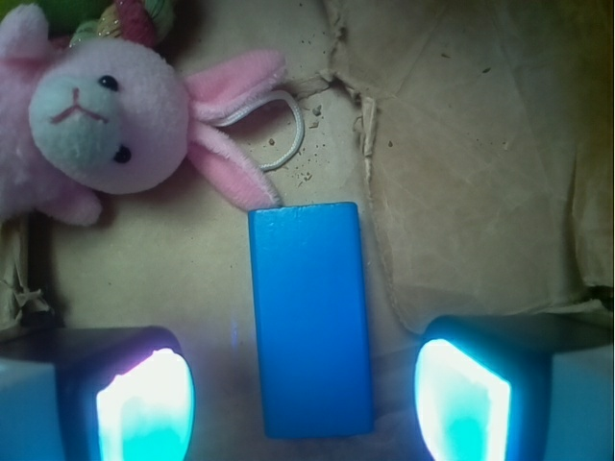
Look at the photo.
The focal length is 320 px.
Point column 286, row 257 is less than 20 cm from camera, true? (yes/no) yes
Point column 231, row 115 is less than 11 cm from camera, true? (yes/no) yes
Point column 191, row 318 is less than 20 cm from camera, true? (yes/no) yes
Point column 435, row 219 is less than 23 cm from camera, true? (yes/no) yes
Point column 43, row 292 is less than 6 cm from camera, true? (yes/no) no
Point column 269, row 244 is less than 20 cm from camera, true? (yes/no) yes
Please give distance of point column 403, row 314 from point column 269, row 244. 5 cm
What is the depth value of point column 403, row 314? 9 cm
